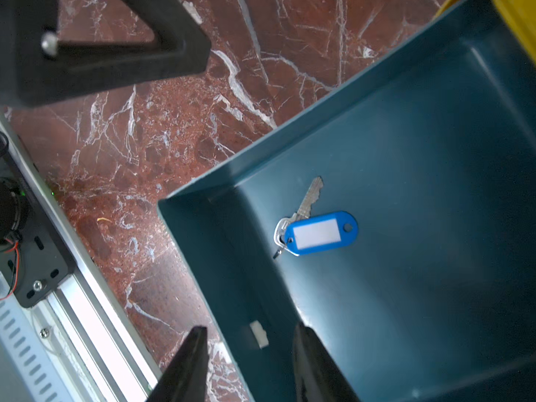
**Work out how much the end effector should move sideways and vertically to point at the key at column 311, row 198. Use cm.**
Right by 4.1 centimetres / up by 0.9 centimetres.

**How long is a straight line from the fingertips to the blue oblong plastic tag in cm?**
Approx. 9.4 centimetres.

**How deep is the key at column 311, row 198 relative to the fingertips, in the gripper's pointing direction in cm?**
Approx. 9.1 centimetres.

